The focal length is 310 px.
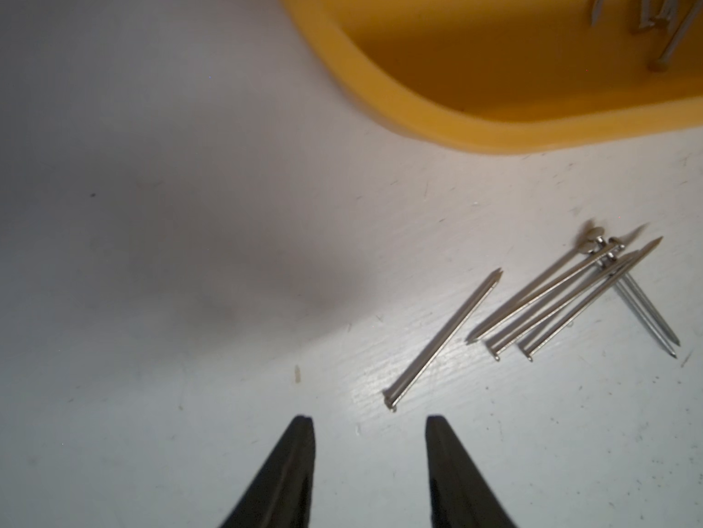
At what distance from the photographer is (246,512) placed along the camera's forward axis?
6.5cm

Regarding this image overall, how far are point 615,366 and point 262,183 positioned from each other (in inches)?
7.09

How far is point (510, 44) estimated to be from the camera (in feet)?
0.36

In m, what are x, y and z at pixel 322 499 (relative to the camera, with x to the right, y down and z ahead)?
(-0.013, 0.105, 0.152)

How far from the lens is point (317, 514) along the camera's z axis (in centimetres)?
15.3

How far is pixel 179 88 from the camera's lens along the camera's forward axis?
11.4 cm

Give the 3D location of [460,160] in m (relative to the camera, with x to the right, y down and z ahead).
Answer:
(0.044, -0.039, 0.121)

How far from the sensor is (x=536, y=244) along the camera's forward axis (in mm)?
128

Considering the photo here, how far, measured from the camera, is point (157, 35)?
0.364 ft

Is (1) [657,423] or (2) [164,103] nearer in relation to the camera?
(2) [164,103]

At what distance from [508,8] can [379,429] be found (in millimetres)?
170

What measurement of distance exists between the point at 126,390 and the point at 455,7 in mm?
192

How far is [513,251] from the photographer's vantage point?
129 millimetres

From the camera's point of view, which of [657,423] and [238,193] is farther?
[657,423]

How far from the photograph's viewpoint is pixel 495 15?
10.8 cm

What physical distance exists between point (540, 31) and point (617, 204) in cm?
7.5
